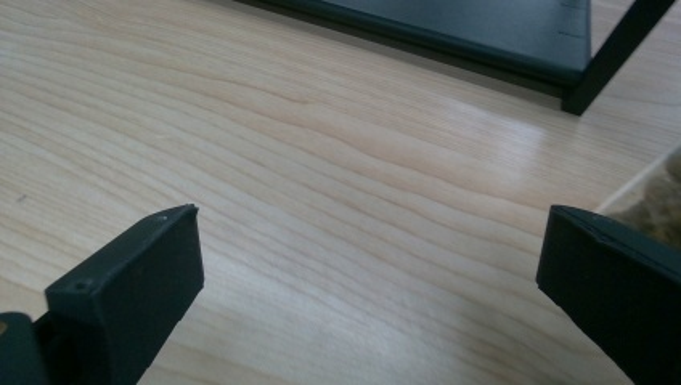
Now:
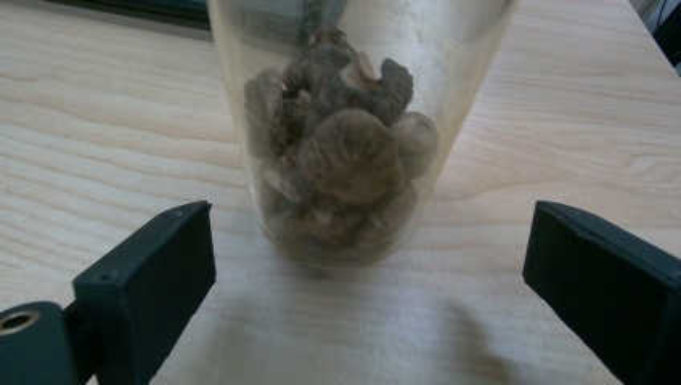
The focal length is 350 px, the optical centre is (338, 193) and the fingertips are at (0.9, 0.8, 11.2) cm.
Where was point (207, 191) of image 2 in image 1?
[526, 262]
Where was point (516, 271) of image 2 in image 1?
out of view
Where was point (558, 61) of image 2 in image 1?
out of view
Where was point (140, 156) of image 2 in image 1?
[441, 208]
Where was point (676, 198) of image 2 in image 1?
out of view
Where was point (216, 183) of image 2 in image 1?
[530, 254]
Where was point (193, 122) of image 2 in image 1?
[480, 175]
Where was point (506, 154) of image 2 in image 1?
out of view
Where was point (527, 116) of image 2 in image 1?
out of view
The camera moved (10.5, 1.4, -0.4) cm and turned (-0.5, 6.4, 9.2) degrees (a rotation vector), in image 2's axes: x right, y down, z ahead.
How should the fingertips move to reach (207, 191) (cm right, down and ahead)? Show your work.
Match in image 1: (526, 262)
Lens distortion: small
Without the rotation = (526, 262) rotated by (0.5, -6.4, -9.2) degrees = (486, 229)
Disparity in x = 486 - 207 = 279 px
Pixels from centre = 486 - 338 = 148 px
Depth = (focal length * move right - pixels from centre * move ahead) / disparity = (350 * 10.5 - 148 * (-0.4)) / 279 = (3675 - (-59.2)) / 279 = 3734.2 / 279 = 13.4 cm
Right of the camera = (x - centre x) * depth / focal length = (207 - 338) * 13.4 / 350 = -5.0 cm
Down from the camera = (y - centre y) * depth / focal length = (191 - 193) * 13.4 / 350 = -0.1 cm
Offset = (right, down, depth) - fingertips = (-5.0, -0.1, 13.4) - (0.9, 0.8, 11.2) = (-5.9, -0.9, 2.2) cm
Between the fingers? no
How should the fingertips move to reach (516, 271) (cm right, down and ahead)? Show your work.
Match in image 1: out of view, so can't triangulate
Depth: about 12.1 cm
Right of the camera = (x - centre x) * depth / focal length = (516 - 338) * 12.1 / 350 = 6.2 cm
Down from the camera = (y - centre y) * depth / focal length = (271 - 193) * 12.1 / 350 = 2.7 cm
Offset = (right, down, depth) - fingertips = (6.2, 2.7, 12.1) - (0.9, 0.8, 11.2) = (5.3, 1.9, 0.9) cm
Between the fingers? no
